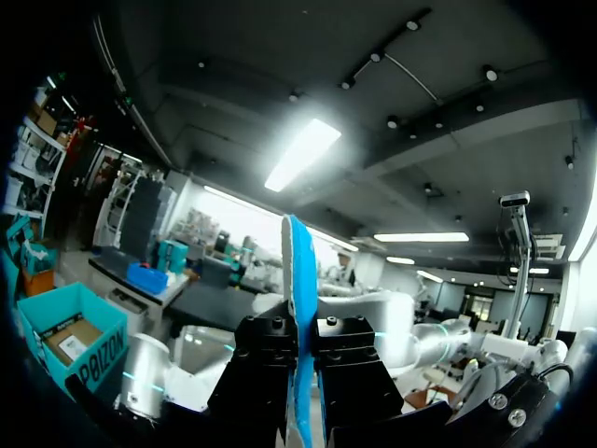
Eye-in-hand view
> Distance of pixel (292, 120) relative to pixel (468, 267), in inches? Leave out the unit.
270.6
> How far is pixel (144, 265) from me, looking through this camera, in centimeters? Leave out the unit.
129.2
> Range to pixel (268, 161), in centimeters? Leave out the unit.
392.0
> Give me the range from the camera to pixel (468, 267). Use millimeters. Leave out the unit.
4887
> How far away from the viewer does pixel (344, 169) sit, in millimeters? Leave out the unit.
3106
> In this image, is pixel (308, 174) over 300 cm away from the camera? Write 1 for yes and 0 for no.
1
